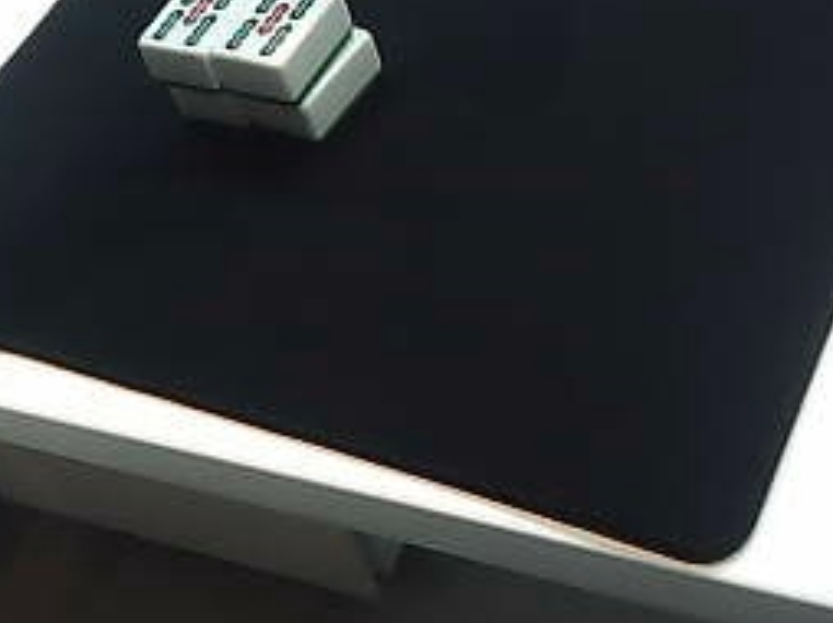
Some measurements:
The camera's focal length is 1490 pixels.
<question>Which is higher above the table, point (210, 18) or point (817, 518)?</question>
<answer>point (210, 18)</answer>
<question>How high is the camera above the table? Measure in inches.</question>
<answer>14.4</answer>
